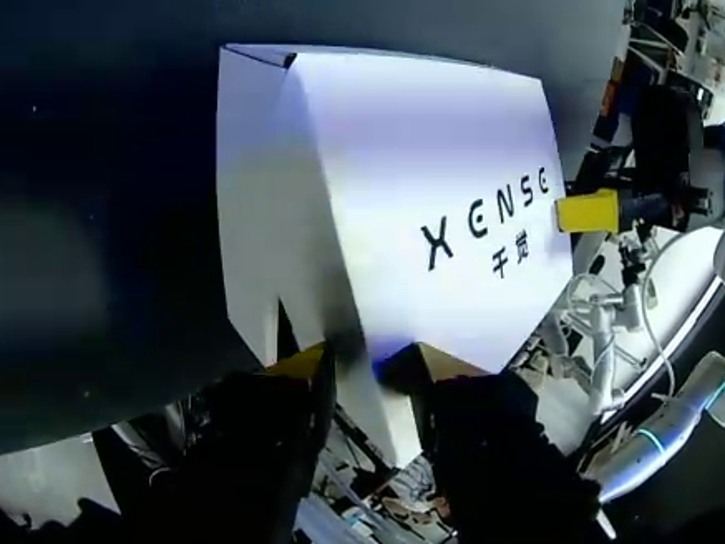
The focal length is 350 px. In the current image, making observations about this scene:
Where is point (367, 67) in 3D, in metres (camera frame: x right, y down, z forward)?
(0.001, -0.056, 0.084)

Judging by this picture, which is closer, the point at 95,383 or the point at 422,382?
the point at 422,382

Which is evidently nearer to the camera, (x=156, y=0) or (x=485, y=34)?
(x=156, y=0)

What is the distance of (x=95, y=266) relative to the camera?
4.61 inches

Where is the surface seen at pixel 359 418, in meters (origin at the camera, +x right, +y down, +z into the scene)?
(-0.002, 0.053, 0.119)

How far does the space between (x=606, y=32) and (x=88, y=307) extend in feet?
2.22

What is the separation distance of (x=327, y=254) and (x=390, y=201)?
2.3 centimetres

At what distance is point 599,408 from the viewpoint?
1111mm

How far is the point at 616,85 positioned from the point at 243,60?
4552 millimetres

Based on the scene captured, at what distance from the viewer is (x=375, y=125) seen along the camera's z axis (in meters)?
0.09

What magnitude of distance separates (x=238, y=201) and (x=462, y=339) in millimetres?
98

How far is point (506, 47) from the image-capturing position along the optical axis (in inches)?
8.31

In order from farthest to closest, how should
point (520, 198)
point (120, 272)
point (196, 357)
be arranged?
point (196, 357)
point (520, 198)
point (120, 272)

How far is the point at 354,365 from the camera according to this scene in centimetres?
10.5

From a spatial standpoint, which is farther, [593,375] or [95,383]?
[593,375]

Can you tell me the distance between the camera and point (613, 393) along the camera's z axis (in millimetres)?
1122

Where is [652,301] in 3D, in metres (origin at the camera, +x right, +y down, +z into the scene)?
(1.818, 0.272, 1.659)

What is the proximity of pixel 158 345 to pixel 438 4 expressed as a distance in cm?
24.4

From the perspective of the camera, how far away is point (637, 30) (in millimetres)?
2303

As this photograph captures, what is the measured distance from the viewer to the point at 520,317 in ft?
0.55

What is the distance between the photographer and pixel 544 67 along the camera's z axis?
26.7 centimetres

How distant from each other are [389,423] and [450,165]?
0.294 ft

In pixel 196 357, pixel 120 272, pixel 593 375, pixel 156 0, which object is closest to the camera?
pixel 156 0
